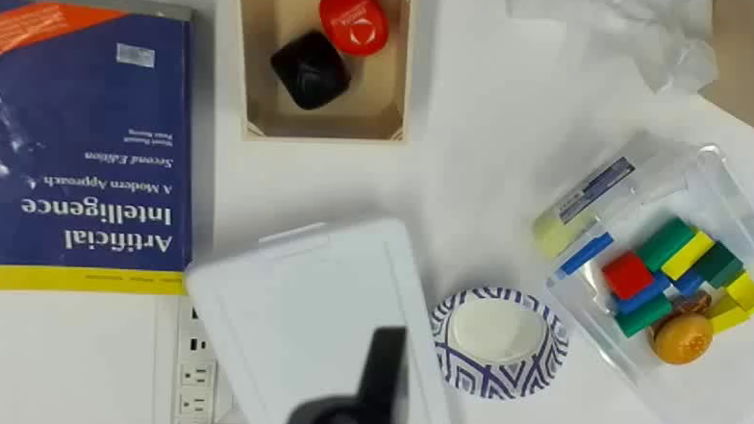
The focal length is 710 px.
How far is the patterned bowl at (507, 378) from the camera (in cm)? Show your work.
True span: about 14.8 cm
Edges: (438, 357), (566, 327)
Apparent span = sqrt((566 - 438)^2 + (357 - 327)^2) = 131 px
Distance from the camera = focal length * true span / apparent span = 710 * 14.8 / 131 = 80.2 cm
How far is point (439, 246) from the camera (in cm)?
72.8
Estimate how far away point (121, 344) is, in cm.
70.6
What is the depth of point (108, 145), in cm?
56.2
